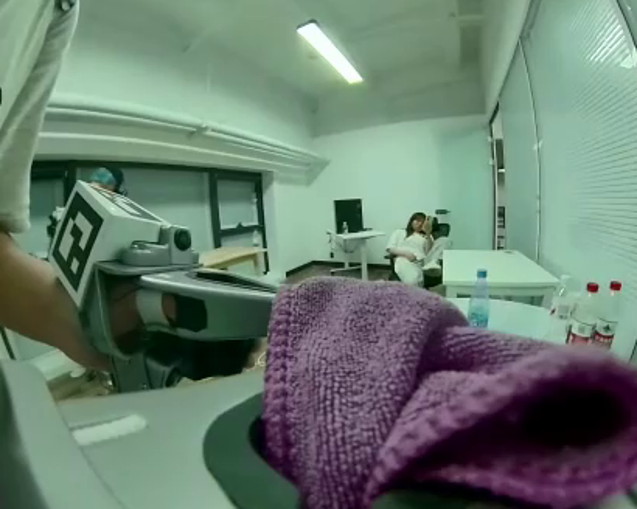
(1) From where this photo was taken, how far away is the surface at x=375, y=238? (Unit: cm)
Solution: About 388.2 cm
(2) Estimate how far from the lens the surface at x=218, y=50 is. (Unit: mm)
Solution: About 2354 mm
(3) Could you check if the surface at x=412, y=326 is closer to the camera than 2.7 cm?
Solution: No
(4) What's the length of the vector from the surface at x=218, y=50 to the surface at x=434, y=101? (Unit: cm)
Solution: About 319.8 cm
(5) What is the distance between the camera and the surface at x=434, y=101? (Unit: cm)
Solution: About 291.8 cm
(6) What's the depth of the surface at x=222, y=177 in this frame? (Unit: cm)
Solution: About 338.5 cm
